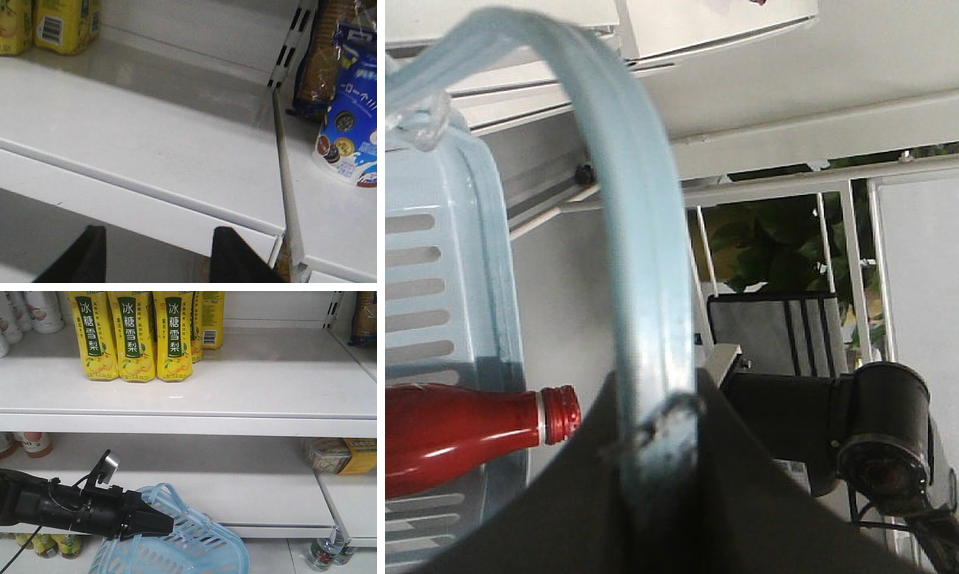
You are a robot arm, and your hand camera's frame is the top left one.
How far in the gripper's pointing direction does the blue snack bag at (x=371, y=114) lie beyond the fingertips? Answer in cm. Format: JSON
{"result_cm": 20.4}
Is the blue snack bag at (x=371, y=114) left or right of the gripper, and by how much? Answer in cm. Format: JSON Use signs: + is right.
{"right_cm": 17.2}
